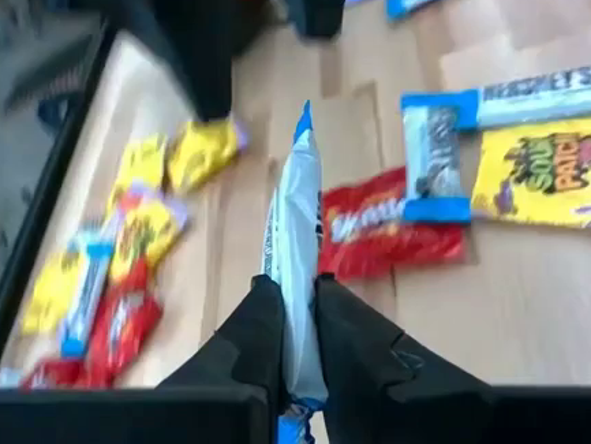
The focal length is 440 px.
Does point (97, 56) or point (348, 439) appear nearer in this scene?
point (348, 439)

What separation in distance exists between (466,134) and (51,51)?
391.1cm

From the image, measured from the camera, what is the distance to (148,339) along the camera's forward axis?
30.8 cm

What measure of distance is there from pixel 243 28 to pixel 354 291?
0.28m

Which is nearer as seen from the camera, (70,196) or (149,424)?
(149,424)

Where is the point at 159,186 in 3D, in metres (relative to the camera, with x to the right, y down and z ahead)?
(-0.119, -0.031, 0.375)

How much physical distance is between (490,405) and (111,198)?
41.5 cm

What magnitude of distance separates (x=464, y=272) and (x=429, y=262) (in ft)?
0.06

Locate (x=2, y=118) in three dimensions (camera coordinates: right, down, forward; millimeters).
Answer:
(-2249, -796, 3175)

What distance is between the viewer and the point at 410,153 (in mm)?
268

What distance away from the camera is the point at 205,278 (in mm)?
311

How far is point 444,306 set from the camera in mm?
228

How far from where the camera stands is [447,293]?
23.1cm

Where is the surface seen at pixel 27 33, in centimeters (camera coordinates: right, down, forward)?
(-246.5, -173.8, 382.9)

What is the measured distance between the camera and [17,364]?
0.36 meters

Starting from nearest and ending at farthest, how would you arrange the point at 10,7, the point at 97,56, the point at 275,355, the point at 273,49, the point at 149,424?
the point at 149,424, the point at 275,355, the point at 273,49, the point at 97,56, the point at 10,7

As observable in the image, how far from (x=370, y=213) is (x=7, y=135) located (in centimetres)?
347.3

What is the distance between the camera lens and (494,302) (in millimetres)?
218

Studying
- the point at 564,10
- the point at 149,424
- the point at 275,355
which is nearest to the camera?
the point at 149,424

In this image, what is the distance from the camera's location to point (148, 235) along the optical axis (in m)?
0.34

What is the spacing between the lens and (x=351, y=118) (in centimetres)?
32.0

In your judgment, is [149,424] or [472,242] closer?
[149,424]

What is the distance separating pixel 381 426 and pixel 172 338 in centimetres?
25.7
